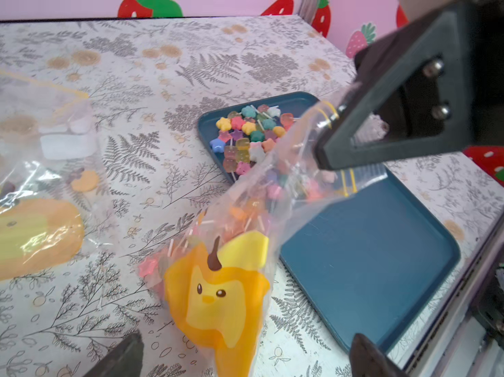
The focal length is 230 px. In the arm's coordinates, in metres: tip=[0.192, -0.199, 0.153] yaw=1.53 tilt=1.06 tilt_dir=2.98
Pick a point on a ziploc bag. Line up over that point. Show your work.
Ziploc bag: pixel (21, 209)
Spot straight below the gripper: (216, 358)
Error right in the picture ≈ -0.211 m
Error up in the picture ≈ 0.121 m
Picture right, in the arm's axes = (cos(yaw), sin(yaw)) = (cos(1.53), sin(1.53)) = (0.041, 0.999)
Picture up, in the arm's axes = (-sin(yaw), cos(yaw)) = (-0.999, 0.041)
Move = error right × picture right + error up × picture up = -0.211 × (0.041, 0.999) + 0.121 × (-0.999, 0.041) = (-0.130, -0.206) m
Goal = tip + move = (0.192, -0.199) + (-0.130, -0.206) = (0.062, -0.405) m
Distance to move = √((-0.130)² + (-0.206)²) = 0.244 m
Lined up to begin with (within 0.02 m)? 0.244 ≥ 0.02, so no
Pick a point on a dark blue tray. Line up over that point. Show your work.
Dark blue tray: pixel (370, 259)
Spot straight below the gripper: (216, 358)
Error right in the picture ≈ 0.194 m
Error up in the picture ≈ 0.106 m
Picture right, in the arm's axes = (cos(yaw), sin(yaw)) = (cos(1.53), sin(1.53)) = (0.041, 0.999)
Picture up, in the arm's axes = (-sin(yaw), cos(yaw)) = (-0.999, 0.041)
Move = error right × picture right + error up × picture up = 0.194 × (0.041, 0.999) + 0.106 × (-0.999, 0.041) = (-0.098, 0.198) m
Goal = tip + move = (0.192, -0.199) + (-0.098, 0.198) = (0.094, -0.001) m
Distance to move = √((-0.098)² + 0.198²) = 0.221 m
Lined up to begin with (within 0.02 m)? 0.221 ≥ 0.02, so no
